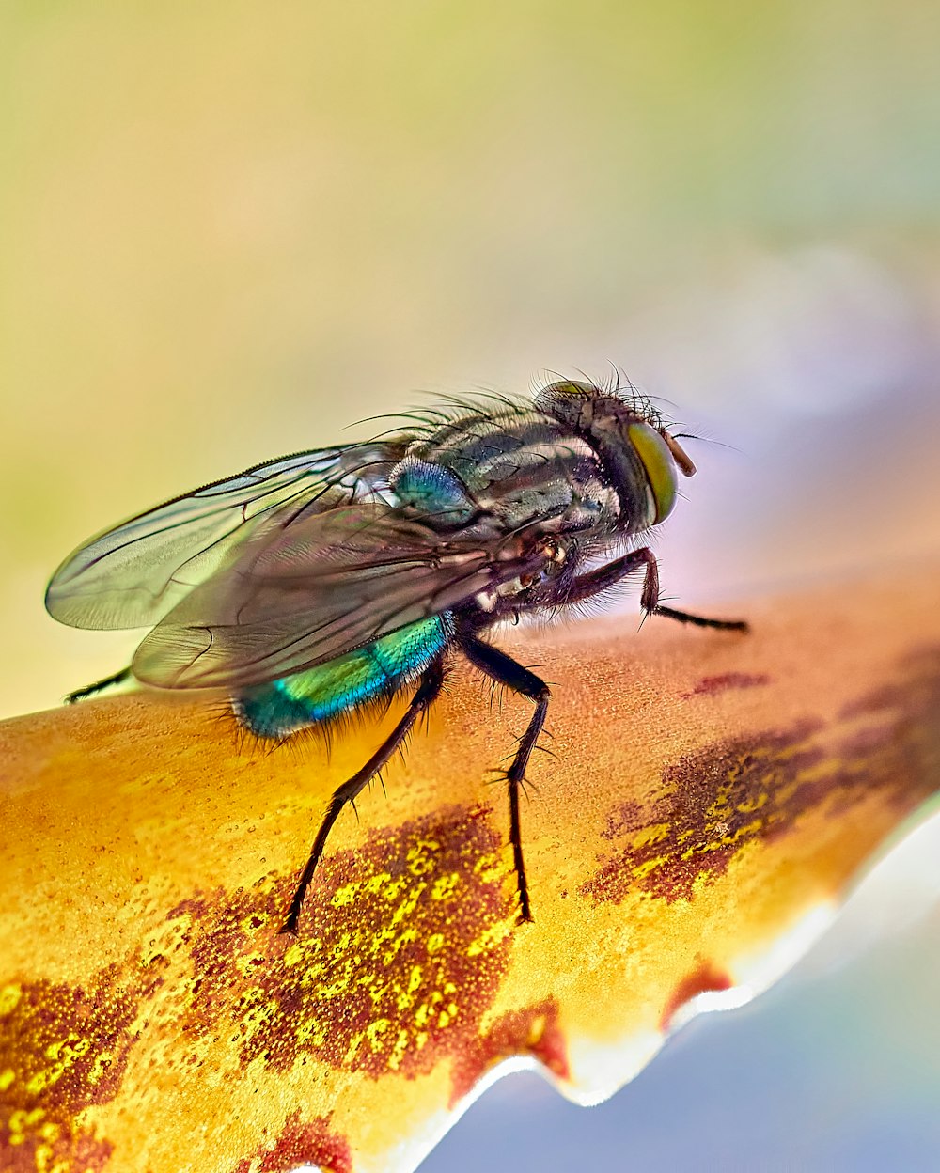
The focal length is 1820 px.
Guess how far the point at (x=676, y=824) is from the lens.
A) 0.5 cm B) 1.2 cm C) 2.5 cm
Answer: C
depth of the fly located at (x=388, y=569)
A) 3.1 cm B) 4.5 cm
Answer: A
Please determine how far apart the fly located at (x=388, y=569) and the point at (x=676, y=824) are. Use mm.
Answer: 8 mm
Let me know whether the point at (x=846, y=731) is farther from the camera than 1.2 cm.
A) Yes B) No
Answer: A
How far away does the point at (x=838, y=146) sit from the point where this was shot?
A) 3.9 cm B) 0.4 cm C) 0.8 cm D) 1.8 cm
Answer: A
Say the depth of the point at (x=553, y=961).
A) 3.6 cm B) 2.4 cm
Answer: B
